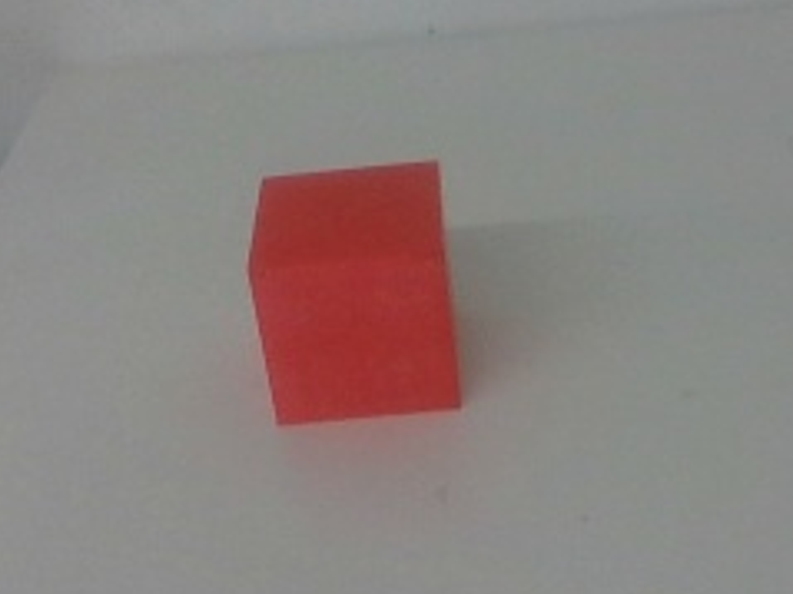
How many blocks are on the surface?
There is one block on the surface.
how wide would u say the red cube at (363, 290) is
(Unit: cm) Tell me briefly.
It measures about 5.3 cm.
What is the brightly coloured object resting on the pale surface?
A red cube
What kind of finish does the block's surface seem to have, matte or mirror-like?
Matte
